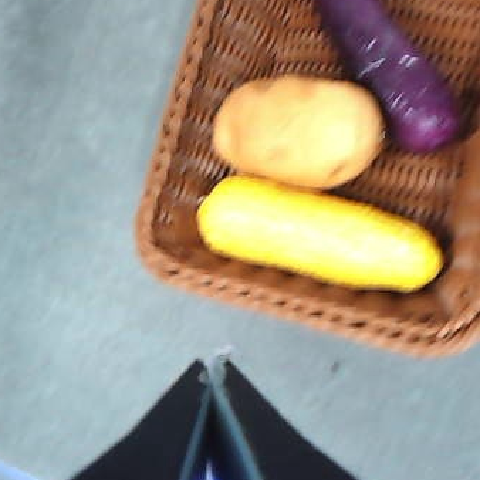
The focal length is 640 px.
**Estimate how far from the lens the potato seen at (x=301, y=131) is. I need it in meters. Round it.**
0.33 m

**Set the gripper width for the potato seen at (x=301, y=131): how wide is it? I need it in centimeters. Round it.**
5 cm

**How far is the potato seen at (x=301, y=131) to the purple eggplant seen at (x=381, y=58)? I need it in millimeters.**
58 mm

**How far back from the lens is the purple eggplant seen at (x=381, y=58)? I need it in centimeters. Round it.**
33 cm

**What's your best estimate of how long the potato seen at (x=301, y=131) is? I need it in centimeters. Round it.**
9 cm

